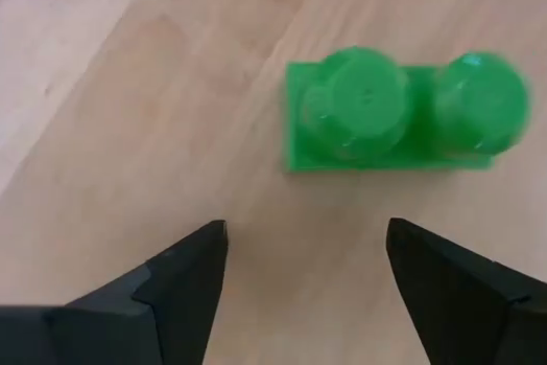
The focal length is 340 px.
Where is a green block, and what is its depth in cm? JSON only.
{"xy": [383, 115], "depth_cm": 7.7}
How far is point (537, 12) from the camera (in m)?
0.122
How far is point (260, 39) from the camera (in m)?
0.111
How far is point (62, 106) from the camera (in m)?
0.105
